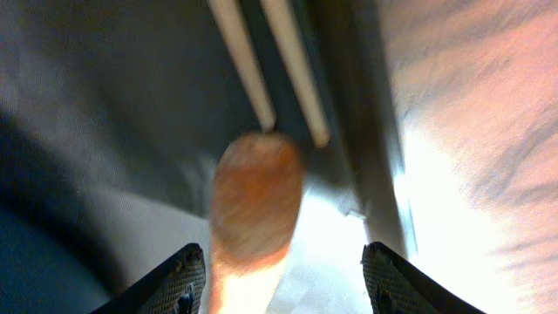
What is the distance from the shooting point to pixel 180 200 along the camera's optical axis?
105 mm

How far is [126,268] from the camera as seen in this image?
0.12 meters

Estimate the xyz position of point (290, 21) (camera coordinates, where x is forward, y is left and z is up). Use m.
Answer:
(0.077, -0.003, 0.037)

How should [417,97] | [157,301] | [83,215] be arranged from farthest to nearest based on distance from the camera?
1. [83,215]
2. [417,97]
3. [157,301]

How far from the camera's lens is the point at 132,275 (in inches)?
4.82

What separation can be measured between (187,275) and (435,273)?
0.10 m

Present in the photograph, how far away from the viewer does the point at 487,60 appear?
8.2 centimetres

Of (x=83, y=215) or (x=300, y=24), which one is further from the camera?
(x=83, y=215)

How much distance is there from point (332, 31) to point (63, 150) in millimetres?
97

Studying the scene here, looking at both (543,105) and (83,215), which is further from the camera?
(83,215)

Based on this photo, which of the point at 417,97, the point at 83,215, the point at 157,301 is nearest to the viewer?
the point at 157,301

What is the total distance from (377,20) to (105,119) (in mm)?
88

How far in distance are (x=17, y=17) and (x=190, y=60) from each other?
1.90 inches

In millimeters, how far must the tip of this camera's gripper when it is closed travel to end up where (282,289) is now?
39

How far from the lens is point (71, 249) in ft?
0.38

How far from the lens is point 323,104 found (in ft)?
0.29

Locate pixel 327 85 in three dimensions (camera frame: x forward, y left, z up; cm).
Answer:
(8.5, -1.4, 2.2)

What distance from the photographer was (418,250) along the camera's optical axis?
4.55 inches

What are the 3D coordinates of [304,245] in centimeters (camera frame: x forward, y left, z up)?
(11.3, -0.9, -3.5)

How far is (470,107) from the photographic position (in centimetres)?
8.9

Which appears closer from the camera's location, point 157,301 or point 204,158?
point 157,301

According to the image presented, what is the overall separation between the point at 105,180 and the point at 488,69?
13.1 cm

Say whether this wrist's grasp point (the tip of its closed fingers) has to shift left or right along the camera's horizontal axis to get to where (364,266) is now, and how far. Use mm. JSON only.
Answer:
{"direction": "right", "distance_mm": 27}

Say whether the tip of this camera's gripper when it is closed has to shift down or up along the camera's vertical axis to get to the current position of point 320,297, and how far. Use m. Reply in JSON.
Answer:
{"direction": "down", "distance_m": 0.030}

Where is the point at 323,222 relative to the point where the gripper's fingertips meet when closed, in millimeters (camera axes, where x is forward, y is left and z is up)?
(13, -17, 9)

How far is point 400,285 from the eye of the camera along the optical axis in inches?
2.61
